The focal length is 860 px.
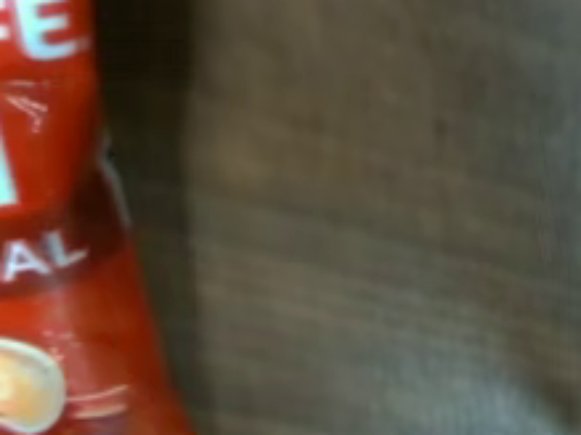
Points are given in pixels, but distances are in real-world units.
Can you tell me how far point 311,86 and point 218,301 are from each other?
2.5 centimetres

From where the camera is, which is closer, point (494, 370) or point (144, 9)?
point (144, 9)

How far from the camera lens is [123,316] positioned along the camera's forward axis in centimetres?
8.2

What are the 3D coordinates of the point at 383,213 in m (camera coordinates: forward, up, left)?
(0.086, 0.000, -0.009)

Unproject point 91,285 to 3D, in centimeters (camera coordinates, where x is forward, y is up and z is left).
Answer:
(7.8, -0.6, 1.8)

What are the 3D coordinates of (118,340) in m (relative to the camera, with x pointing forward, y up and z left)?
(0.083, -0.012, 0.016)

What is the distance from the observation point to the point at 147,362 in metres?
0.087

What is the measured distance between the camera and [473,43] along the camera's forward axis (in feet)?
0.257

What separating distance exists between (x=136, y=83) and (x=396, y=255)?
0.031 meters

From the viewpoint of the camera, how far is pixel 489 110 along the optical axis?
81 millimetres

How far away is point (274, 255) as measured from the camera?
87 mm

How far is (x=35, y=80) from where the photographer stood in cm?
6.7

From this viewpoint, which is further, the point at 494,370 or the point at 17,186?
the point at 494,370

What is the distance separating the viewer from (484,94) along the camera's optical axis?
8.0 centimetres

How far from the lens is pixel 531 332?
94 mm

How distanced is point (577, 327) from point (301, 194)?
3.5cm

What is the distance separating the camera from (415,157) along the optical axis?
8.3cm

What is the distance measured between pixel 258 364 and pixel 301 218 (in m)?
0.018
